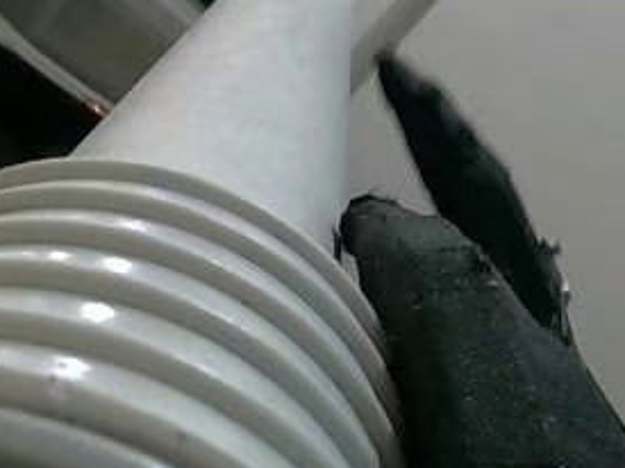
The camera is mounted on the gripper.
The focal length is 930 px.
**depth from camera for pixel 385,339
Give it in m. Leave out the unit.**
0.08

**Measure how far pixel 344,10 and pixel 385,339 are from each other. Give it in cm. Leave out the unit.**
12

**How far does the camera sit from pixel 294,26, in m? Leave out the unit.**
0.15

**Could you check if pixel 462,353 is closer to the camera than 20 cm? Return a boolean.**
True

